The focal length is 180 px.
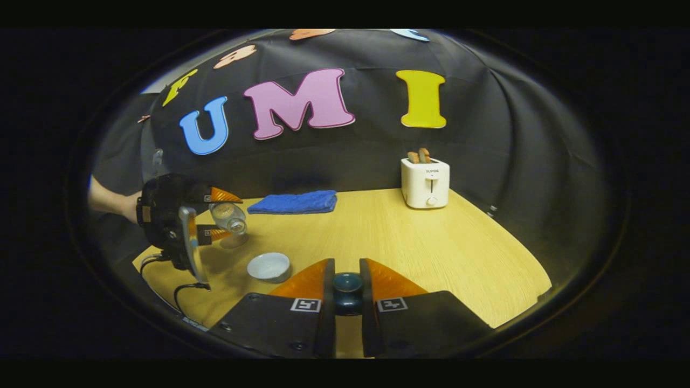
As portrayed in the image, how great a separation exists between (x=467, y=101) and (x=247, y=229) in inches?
37.33

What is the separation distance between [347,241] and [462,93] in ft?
2.357

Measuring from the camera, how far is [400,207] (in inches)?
21.03

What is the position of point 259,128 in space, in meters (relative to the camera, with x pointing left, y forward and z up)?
(0.327, 0.537, 0.298)

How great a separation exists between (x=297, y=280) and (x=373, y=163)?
1.946 feet

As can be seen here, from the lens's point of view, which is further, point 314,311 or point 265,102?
point 265,102

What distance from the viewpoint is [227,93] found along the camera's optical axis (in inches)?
17.22

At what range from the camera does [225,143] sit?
0.565 meters

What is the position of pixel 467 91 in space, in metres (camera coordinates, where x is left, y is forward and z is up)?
(-0.465, 0.409, 0.465)

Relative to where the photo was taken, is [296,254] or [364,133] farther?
[364,133]

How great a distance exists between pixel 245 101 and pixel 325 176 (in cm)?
48.2

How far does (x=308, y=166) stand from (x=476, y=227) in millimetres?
612

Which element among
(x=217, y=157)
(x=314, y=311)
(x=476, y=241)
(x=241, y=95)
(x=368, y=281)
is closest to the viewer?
(x=314, y=311)

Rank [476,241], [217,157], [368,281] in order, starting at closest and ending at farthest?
[368,281] → [476,241] → [217,157]

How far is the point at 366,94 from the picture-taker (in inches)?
18.70

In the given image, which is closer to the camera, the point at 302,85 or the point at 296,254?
the point at 296,254

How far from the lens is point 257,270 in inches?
10.44

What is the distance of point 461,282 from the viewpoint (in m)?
0.212

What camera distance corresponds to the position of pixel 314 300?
0.234 ft

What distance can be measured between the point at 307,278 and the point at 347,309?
3.6cm

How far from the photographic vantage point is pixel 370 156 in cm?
61.7

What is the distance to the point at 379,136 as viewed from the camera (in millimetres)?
568

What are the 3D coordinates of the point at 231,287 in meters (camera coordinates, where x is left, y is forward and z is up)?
(0.228, 0.242, -0.201)
